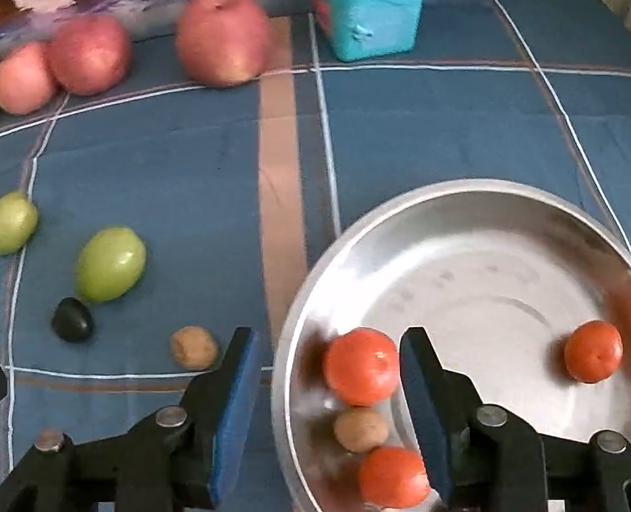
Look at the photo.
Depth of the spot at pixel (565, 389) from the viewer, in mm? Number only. 209
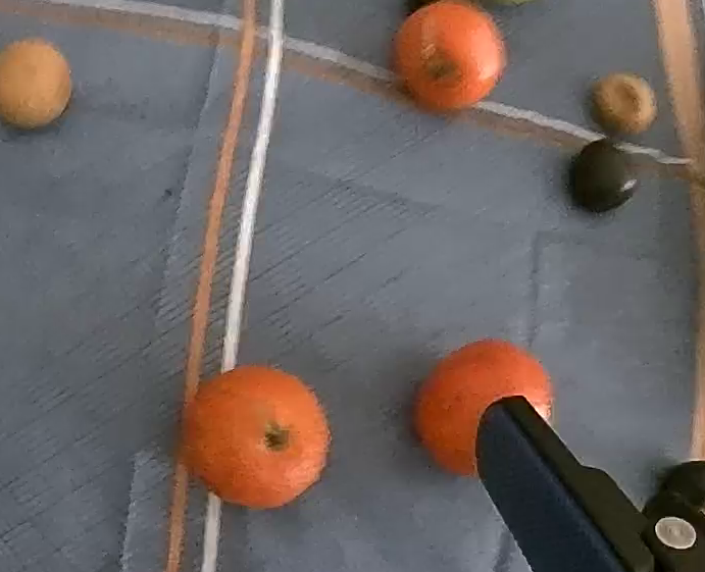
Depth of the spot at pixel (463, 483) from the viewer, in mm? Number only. 191
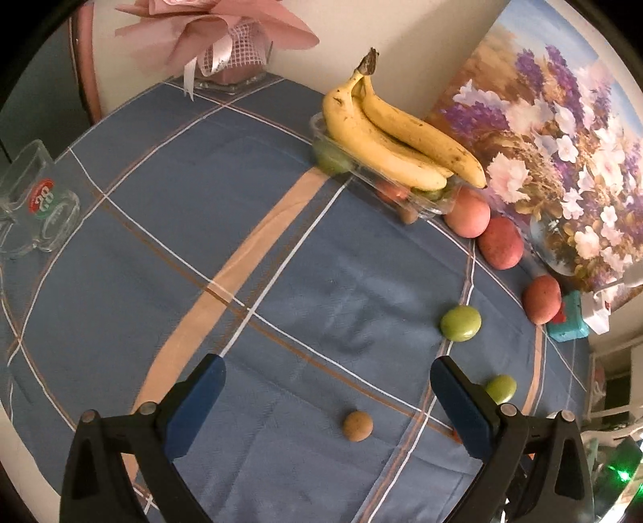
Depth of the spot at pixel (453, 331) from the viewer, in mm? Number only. 231
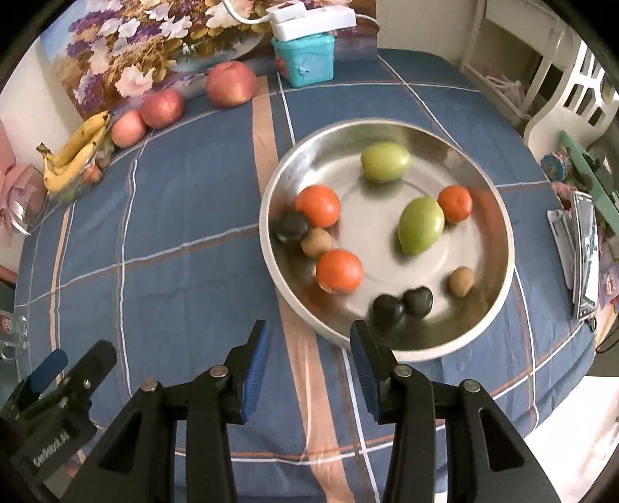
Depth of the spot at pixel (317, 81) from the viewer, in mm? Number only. 287
